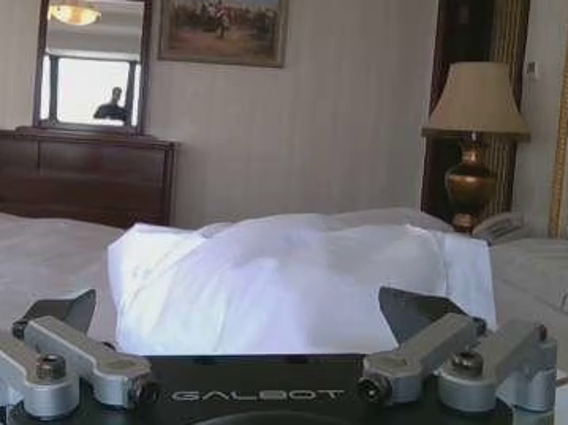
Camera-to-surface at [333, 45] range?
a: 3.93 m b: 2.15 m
a
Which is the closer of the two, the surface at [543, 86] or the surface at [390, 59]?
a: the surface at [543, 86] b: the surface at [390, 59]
a
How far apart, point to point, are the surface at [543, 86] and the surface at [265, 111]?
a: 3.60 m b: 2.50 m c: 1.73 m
c
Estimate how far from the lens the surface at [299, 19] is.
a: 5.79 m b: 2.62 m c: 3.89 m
c
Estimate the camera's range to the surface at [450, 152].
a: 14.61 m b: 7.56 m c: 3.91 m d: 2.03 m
c
